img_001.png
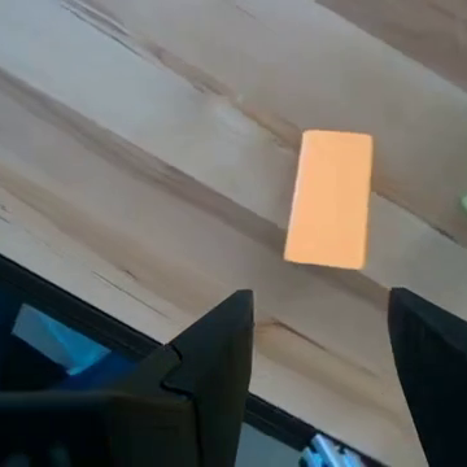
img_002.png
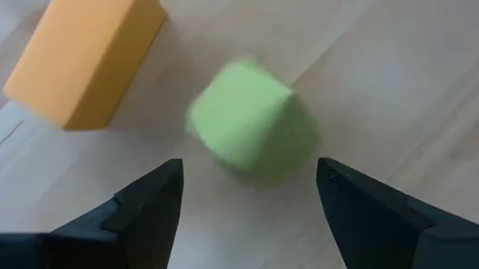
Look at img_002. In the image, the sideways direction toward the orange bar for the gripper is left.
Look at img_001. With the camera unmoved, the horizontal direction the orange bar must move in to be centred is left.
